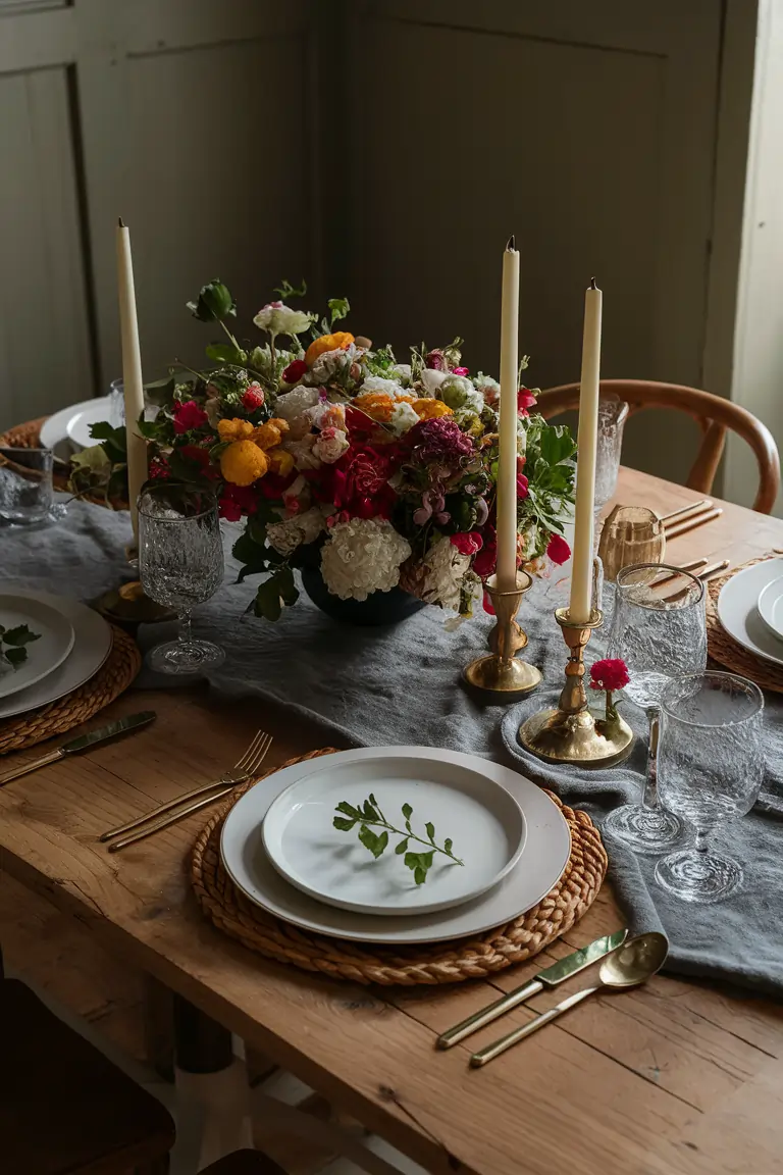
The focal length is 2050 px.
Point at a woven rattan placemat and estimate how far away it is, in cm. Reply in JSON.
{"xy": [398, 960], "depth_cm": 152.8}
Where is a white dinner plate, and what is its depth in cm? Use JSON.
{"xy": [397, 927], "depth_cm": 154.7}
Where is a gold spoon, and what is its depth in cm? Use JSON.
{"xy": [610, 975], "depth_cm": 151.0}
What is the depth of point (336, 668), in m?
1.930
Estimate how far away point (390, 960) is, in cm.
153.0
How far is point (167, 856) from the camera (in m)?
1.658
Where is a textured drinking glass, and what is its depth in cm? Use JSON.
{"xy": [650, 666], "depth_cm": 179.7}
